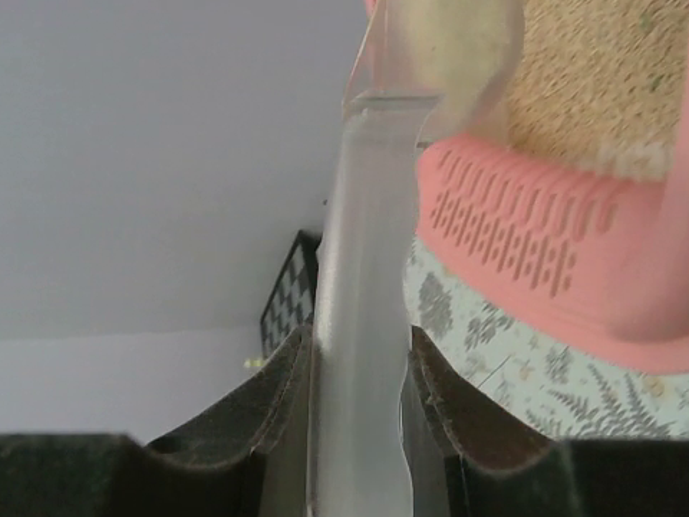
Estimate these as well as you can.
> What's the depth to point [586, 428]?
34.4cm
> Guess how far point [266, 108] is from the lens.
60.0cm
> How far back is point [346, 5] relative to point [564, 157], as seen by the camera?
15.3cm
